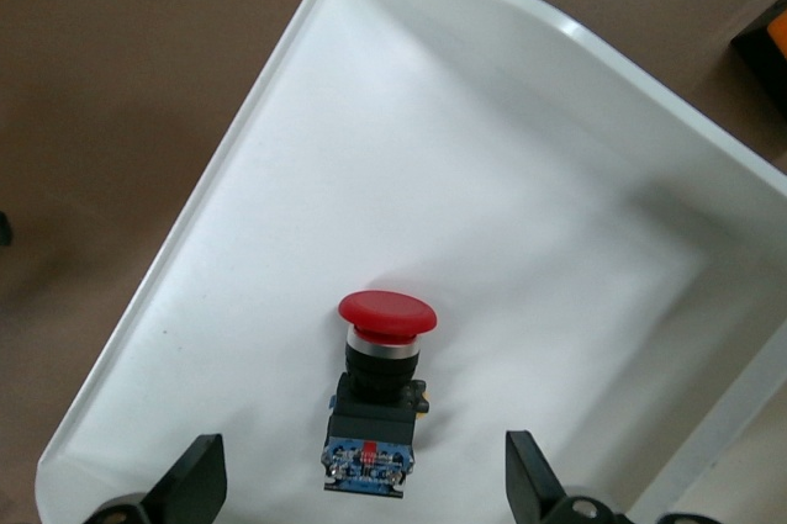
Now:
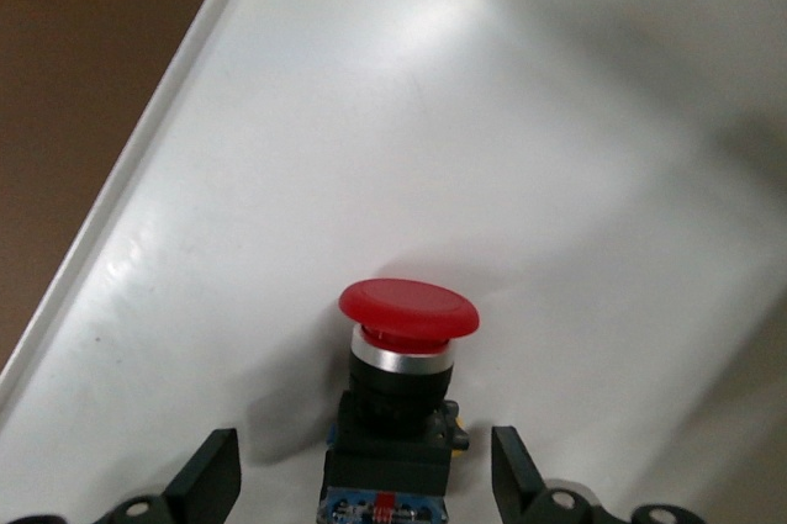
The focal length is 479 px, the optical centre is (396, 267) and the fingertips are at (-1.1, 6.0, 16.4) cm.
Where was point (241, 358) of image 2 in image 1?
[267, 345]
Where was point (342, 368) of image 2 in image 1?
[341, 353]
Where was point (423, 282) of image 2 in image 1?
[399, 293]
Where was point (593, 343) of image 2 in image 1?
[529, 338]
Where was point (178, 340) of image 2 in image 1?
[222, 333]
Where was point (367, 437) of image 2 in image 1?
[357, 403]
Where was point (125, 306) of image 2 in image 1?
[185, 308]
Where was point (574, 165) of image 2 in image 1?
[516, 210]
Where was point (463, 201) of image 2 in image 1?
[431, 234]
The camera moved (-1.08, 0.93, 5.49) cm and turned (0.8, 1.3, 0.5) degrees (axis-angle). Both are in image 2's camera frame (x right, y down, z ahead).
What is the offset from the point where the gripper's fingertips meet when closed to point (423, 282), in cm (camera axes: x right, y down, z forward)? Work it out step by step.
In image 1: (399, 293)
Lens distortion: small
With the camera's turn undone = (399, 293) rotated by (-0.8, -1.3, -0.5) degrees = (388, 300)
Disparity in x = 388 - 423 = -35 px
Pixels from centre = 388 - 396 = -8 px
Depth = (focal length * move right - pixels from centre * move ahead) / disparity = (479 * (-1.08) - (-8) * 5.49) / (-35) = (-517.32 - (-43.92)) / (-35) = -473.4 / (-35) = 13.5 cm
Right of the camera = (x - centre x) * depth / focal length = (423 - 396) * 13.5 / 479 = 0.8 cm
Down from the camera = (y - centre y) * depth / focal length = (282 - 267) * 13.5 / 479 = 0.4 cm
Offset = (right, down, depth) - fingertips = (0.8, 0.4, 13.5) - (-1.1, 6.0, 16.4) = (1.9, -5.6, -2.9) cm
Between the fingers? no
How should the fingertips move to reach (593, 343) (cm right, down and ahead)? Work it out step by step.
In image 1: (529, 338)
Lens distortion: small
With the camera's turn undone = (529, 338) rotated by (-0.8, -1.3, -0.5) degrees = (518, 343)
Disparity in x = 518 - 593 = -75 px
Pixels from centre = 518 - 396 = 122 px
Depth = (focal length * move right - pixels from centre * move ahead) / disparity = (479 * (-1.08) - 122 * 5.49) / (-75) = (-517.32 - 669.78) / (-75) = -1187.1 / (-75) = 15.8 cm
Right of the camera = (x - centre x) * depth / focal length = (593 - 396) * 15.8 / 479 = 6.5 cm
Down from the camera = (y - centre y) * depth / focal length = (343 - 267) * 15.8 / 479 = 2.5 cm
Offset = (right, down, depth) - fingertips = (6.5, 2.5, 15.8) - (-1.1, 6.0, 16.4) = (7.6, -3.5, -0.6) cm
Between the fingers? no
